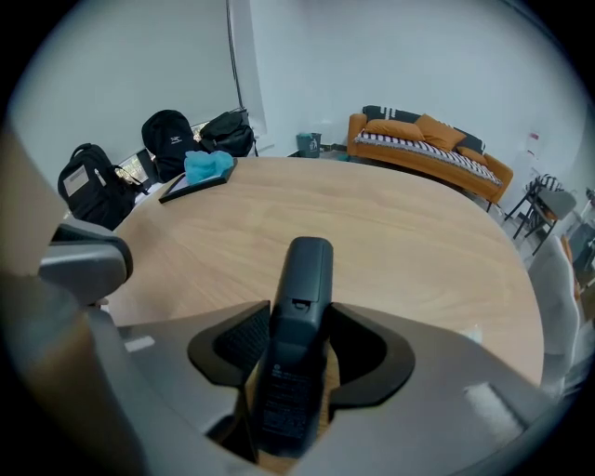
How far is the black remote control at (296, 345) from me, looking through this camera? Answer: about 8.3 cm
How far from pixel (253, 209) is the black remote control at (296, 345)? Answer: about 18.5 cm
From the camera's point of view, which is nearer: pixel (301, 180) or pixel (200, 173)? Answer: pixel (301, 180)
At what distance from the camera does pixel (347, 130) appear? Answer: about 159.1 cm
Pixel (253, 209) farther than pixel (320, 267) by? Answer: about 9.9 cm
